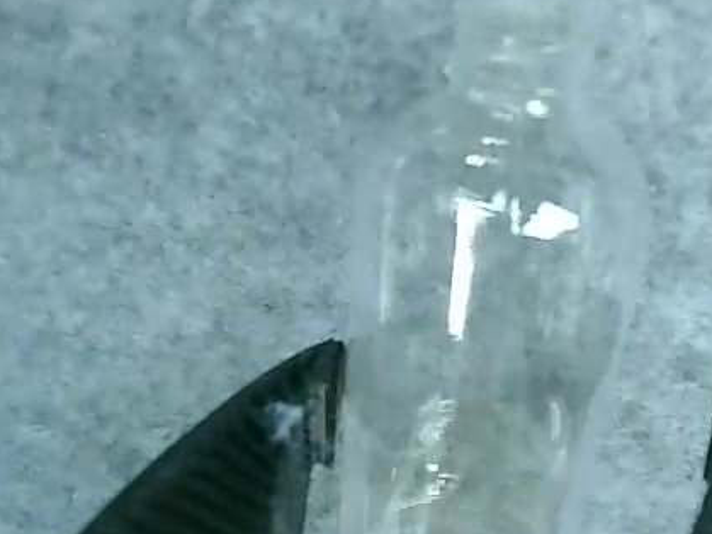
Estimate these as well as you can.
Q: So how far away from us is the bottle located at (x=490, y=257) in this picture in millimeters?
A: 127
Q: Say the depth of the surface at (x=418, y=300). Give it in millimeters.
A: 134
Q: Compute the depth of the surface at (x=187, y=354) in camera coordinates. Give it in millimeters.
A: 155
